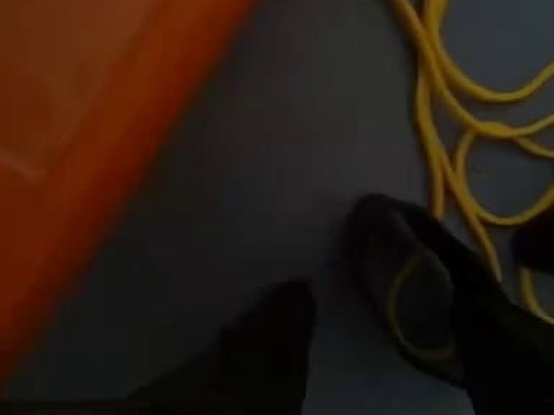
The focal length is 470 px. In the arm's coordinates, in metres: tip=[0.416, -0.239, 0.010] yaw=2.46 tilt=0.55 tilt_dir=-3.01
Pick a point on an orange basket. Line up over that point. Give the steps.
Orange basket: pixel (44, 55)
Going straight down, the gripper lands at: (378, 304)
Gap right in the picture ≈ -0.068 m
Gap up in the picture ≈ 0.048 m
Picture right, in the arm's axes = (cos(yaw), sin(yaw)) = (cos(2.46), sin(2.46)) = (-0.777, 0.630)
Picture up, in the arm's axes = (-sin(yaw), cos(yaw)) = (-0.630, -0.777)
Move = gap right * picture right + gap up * picture up = -0.068 * (-0.777, 0.630) + 0.048 * (-0.630, -0.777) = (0.023, -0.080) m
Target = tip + move = (0.416, -0.239) + (0.023, -0.080) = (0.439, -0.319) m
Distance to move = sqrt(0.023^2 + (-0.080)^2) = 0.083 m
Lined up already (within 0.02 m)? 0.083 >= 0.02, so no
